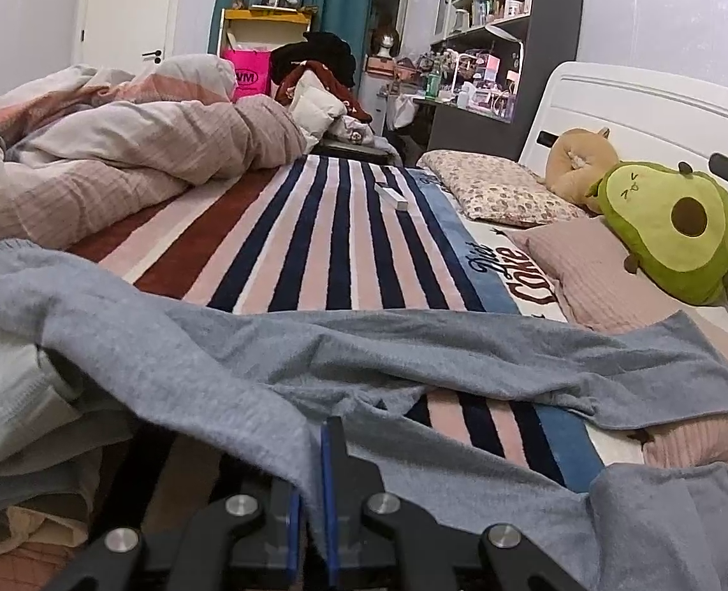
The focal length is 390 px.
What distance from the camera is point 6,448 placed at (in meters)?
0.10

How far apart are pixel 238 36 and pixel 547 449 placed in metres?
3.04

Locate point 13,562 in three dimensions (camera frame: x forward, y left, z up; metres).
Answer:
(0.111, 0.194, -0.150)

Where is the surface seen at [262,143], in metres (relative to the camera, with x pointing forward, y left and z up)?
(0.869, 0.233, 0.370)

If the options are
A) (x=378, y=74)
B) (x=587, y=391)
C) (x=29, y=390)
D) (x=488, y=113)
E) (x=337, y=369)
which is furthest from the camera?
(x=378, y=74)

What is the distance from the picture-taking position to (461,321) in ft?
1.50

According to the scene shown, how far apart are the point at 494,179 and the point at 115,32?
3.18 m

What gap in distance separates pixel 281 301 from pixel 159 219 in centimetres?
33.2

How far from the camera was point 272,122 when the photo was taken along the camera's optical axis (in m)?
0.92

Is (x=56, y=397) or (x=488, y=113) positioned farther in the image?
(x=488, y=113)

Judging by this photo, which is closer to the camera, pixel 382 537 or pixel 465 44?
pixel 382 537

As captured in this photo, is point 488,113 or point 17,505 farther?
point 488,113

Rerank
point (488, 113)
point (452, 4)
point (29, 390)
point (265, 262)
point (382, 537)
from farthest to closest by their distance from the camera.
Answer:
point (452, 4) > point (488, 113) > point (265, 262) > point (29, 390) > point (382, 537)

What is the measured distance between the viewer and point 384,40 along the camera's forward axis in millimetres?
2555

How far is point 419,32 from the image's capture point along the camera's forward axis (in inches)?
100.59

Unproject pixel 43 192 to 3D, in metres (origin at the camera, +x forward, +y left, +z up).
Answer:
(0.390, 0.431, 0.156)

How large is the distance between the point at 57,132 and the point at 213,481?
63.7 cm

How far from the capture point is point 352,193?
3.161 feet

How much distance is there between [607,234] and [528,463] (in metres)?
0.64

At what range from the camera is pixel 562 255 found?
0.70m

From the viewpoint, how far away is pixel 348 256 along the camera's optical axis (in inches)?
25.03

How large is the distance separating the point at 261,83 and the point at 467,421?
2.71 meters

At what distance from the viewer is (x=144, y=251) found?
0.51 metres
